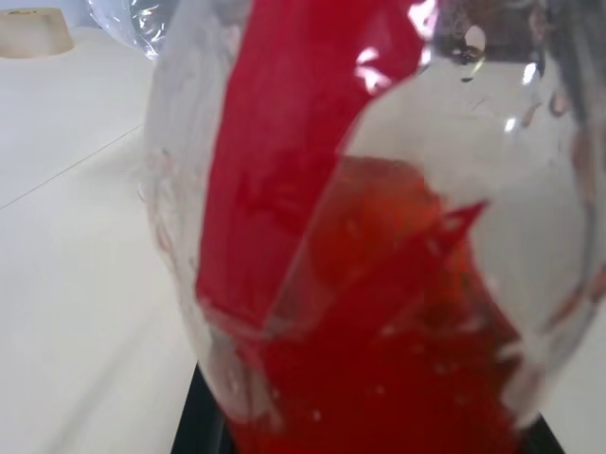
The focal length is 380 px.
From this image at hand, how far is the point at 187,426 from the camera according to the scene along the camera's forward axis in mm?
64

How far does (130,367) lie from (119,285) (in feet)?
0.17

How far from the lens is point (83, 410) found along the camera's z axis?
5.61 inches

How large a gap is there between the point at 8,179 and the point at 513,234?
0.35 m

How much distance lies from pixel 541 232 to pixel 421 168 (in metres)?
0.08

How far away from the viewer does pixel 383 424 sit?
6.1 centimetres

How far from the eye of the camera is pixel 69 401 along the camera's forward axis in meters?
0.14

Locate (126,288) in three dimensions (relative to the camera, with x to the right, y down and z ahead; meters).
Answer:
(-0.091, 0.031, 0.190)

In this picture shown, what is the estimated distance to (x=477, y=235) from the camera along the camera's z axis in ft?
0.68

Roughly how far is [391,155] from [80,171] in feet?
0.76

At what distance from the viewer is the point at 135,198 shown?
10.09 inches

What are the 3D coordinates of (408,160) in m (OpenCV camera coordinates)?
(0.065, -0.042, 0.233)

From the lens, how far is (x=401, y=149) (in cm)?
23.3

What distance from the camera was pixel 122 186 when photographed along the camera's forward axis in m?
0.27

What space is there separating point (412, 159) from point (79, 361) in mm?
206

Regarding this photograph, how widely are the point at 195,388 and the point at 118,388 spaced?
104 mm

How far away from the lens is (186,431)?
0.206 feet

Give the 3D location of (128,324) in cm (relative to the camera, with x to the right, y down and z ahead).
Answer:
(-8.2, 4.5, 17.4)
